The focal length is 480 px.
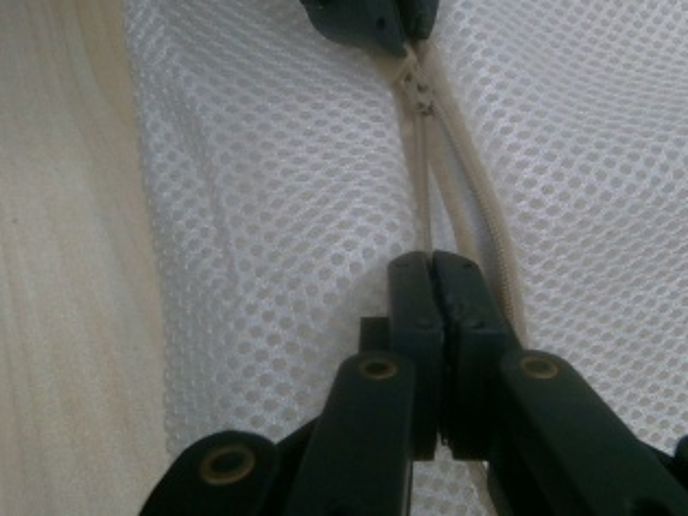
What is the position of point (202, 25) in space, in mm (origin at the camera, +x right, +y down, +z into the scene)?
(-33, -55, 114)

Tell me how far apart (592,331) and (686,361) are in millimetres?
24

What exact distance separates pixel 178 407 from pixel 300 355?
0.029m

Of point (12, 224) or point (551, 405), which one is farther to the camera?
point (12, 224)

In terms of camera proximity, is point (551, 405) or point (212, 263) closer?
point (551, 405)

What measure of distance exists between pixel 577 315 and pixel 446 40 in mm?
72

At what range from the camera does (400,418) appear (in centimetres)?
6.0

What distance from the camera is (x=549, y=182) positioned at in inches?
4.11

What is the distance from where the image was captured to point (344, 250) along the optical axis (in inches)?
3.81

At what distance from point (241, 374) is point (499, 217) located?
64 mm

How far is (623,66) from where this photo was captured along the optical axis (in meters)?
0.122

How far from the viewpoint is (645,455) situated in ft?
0.171

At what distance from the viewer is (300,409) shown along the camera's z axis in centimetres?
9.3

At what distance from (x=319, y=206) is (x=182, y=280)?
3.2 centimetres

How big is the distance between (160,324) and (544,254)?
9.6 cm

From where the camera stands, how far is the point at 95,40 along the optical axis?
0.140 meters

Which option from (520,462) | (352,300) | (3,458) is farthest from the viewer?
(3,458)

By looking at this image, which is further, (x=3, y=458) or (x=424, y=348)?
(x=3, y=458)

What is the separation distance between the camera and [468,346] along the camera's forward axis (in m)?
0.074

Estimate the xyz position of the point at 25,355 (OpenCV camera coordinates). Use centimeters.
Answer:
(-8.1, 2.5, 12.7)

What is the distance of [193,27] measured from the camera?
114 millimetres

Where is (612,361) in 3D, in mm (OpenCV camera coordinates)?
(61, 23, 102)

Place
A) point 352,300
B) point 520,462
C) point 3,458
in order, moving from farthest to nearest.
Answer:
point 3,458
point 352,300
point 520,462
